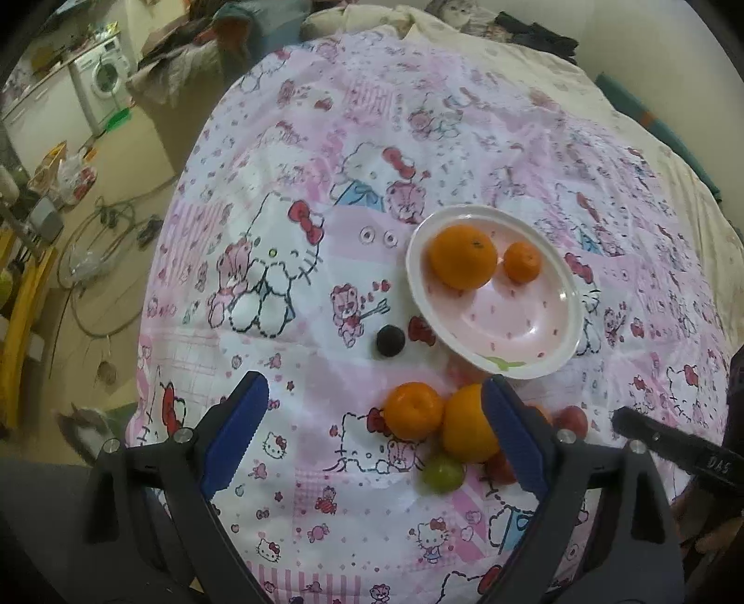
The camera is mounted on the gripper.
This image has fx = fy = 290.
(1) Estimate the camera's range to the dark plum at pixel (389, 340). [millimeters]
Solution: 221mm
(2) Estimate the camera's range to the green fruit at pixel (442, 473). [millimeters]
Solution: 173mm
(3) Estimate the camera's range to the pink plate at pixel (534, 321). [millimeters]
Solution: 264mm
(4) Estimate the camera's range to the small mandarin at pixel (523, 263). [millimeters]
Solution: 266mm
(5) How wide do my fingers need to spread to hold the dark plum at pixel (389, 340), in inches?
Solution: 1in
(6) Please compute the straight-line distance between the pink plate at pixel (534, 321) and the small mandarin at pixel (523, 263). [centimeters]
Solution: 6cm
